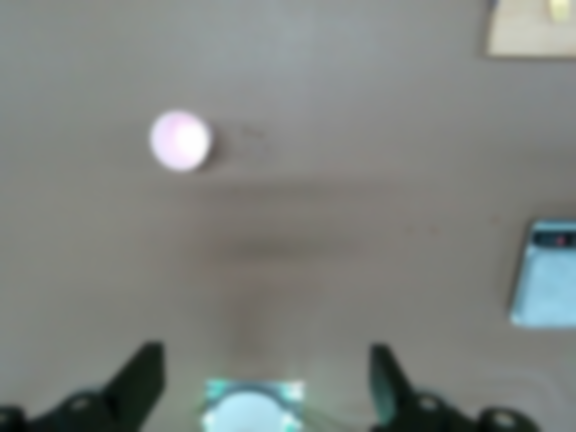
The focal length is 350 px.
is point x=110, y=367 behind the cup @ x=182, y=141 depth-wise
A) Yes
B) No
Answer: A) Yes
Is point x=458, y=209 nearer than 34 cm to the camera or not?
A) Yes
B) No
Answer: B) No
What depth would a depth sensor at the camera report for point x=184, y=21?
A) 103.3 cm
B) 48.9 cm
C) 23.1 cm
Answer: B) 48.9 cm
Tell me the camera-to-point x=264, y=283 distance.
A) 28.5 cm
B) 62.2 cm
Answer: B) 62.2 cm
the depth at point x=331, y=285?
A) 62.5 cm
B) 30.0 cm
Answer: A) 62.5 cm
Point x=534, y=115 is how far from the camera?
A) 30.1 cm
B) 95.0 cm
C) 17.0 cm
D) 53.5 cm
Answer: D) 53.5 cm
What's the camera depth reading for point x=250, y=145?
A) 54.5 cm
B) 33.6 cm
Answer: A) 54.5 cm
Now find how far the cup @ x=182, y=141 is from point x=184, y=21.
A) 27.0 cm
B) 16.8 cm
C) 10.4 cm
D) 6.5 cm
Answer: B) 16.8 cm
